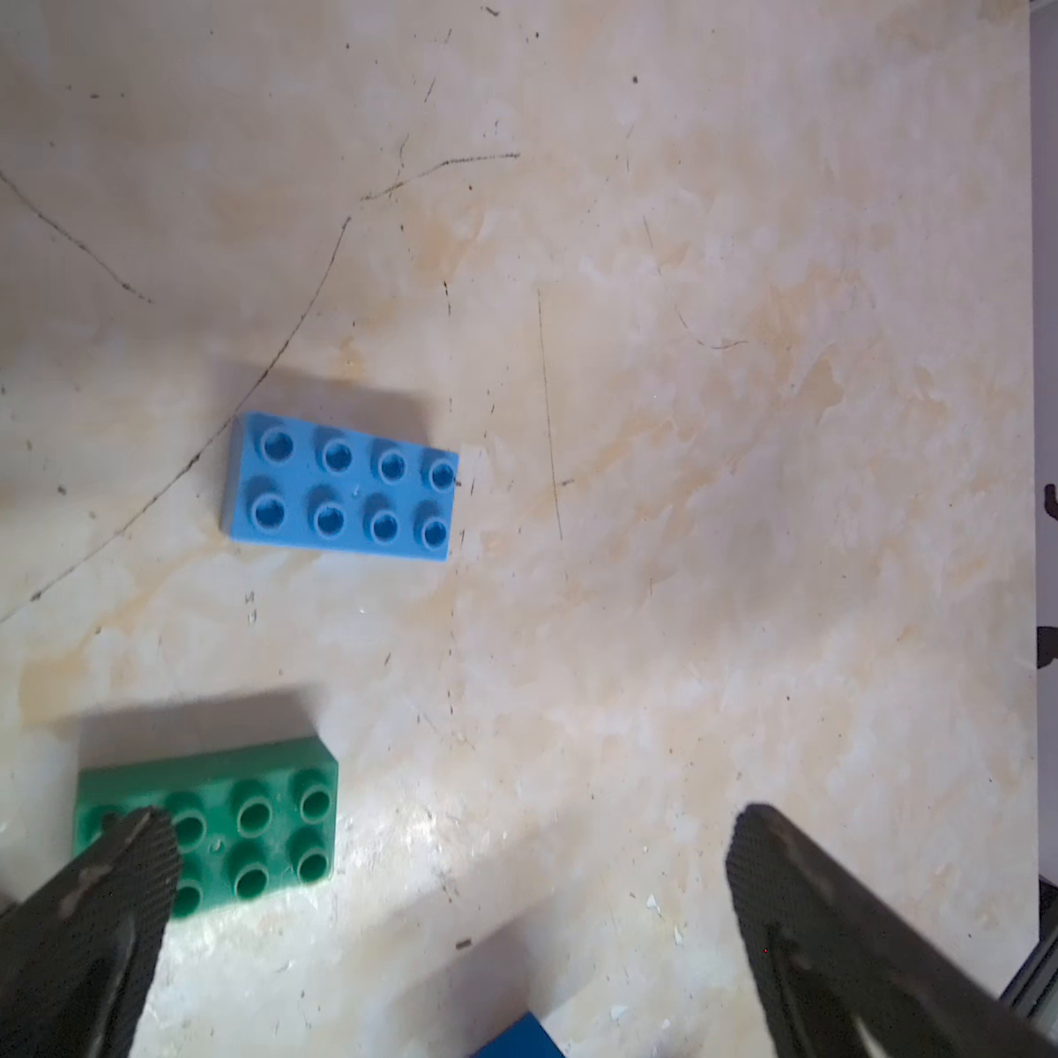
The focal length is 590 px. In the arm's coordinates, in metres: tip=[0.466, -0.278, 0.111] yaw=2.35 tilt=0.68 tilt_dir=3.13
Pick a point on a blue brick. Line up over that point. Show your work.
Blue brick: pixel (335, 490)
Going straight down, the gripper lands at: (290, 685)
Offset right in the picture ≈ 0.007 m
Offset up in the picture ≈ 0.054 m
Picture right, in the arm's axes = (cos(yaw), sin(yaw)) = (cos(2.35), sin(2.35)) = (-0.703, 0.711)
Picture up, in the arm's axes = (-sin(yaw), cos(yaw)) = (-0.711, -0.703)
Move = offset right × picture right + offset up × picture up = 0.007 × (-0.703, 0.711) + 0.054 × (-0.711, -0.703) = (-0.043, -0.033) m
New position = tip + move = (0.466, -0.278) + (-0.043, -0.033) = (0.423, -0.311) m
Length of the move = √((-0.043)² + (-0.033)²) = 0.054 m
Already lined up (within 0.02 m)? 0.054 ≥ 0.02, so no
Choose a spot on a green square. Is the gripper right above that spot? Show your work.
Green square: pixel (253, 802)
Going straight down, the gripper lands at: (290, 685)
Offset right in the picture ≈ -0.015 m
Offset up in the picture ≈ -0.020 m
Picture right, in the arm's axes = (cos(yaw), sin(yaw)) = (cos(2.35), sin(2.35)) = (-0.703, 0.711)
Picture up, in the arm's axes = (-sin(yaw), cos(yaw)) = (-0.711, -0.703)
Move = offset right × picture right + offset up × picture up = -0.015 × (-0.703, 0.711) + (-0.020) × (-0.711, -0.703) = (0.025, 0.003) m
New position = tip + move = (0.466, -0.278) + (0.025, 0.003) = (0.491, -0.275) m
Length of the move = √(0.025² + 0.003²) = 0.025 m
Lined up (within 0.02 m)? 0.025 ≥ 0.02, so no
